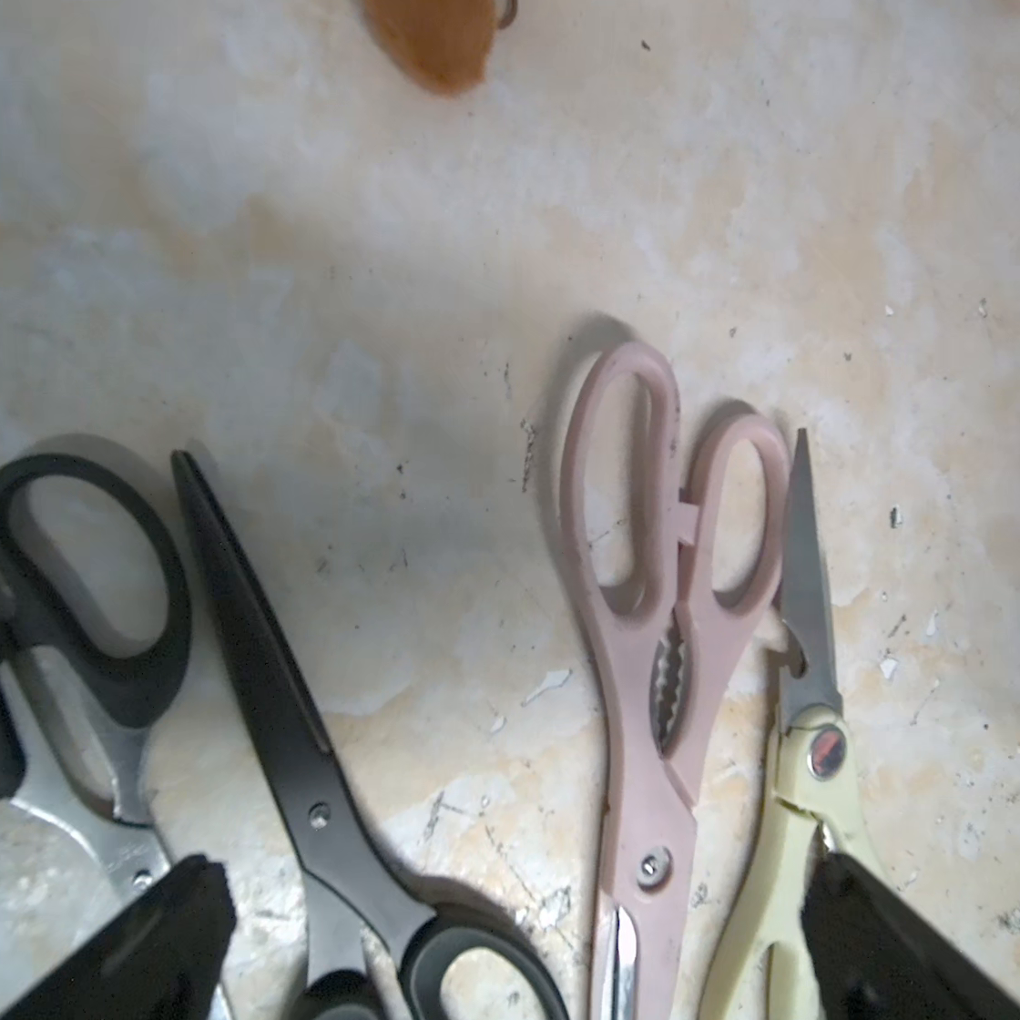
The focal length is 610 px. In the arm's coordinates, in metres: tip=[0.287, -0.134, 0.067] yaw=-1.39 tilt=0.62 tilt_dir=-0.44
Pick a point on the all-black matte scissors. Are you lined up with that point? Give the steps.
All-black matte scissors: at (352, 885)
Going straight down, the gripper lands at: (445, 768)
Offset right in the picture ≈ -0.022 m
Offset up in the picture ≈ -0.019 m
Picture right, in the arm's axes = (cos(yaw), sin(yaw)) = (cos(-1.39), sin(-1.39)) = (0.180, -0.984)
Picture up, in the arm's axes = (-sin(yaw), cos(yaw)) = (0.984, 0.180)
Move = offset right * picture right + offset up * picture up = -0.022 * (0.180, -0.984) + (-0.019) * (0.984, 0.180) = (-0.023, 0.018) m
Goal = tip + move = (0.287, -0.134) + (-0.023, 0.018) = (0.264, -0.116) m
Distance to move = sqrt((-0.023)^2 + 0.018^2) = 0.029 m
Lined up (within 0.02 m)? 0.029 >= 0.02, so no
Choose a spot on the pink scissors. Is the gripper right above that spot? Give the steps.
Pink scissors: at (638, 908)
Going straight down, the gripper lands at: (445, 768)
Offset right in the picture ≈ 0.049 m
Offset up in the picture ≈ -0.037 m
Picture right, in the arm's axes = (cos(yaw), sin(yaw)) = (cos(-1.39), sin(-1.39)) = (0.180, -0.984)
Picture up, in the arm's axes = (-sin(yaw), cos(yaw)) = (0.984, 0.180)
Move = offset right * picture right + offset up * picture up = 0.049 * (0.180, -0.984) + (-0.037) * (0.984, 0.180) = (-0.028, -0.055) m
Goal = tip + move = (0.287, -0.134) + (-0.028, -0.055) = (0.259, -0.189) m
Distance to move = sqrt((-0.028)^2 + (-0.055)^2) = 0.062 m
Lined up (within 0.02 m)? 0.062 >= 0.02, so no
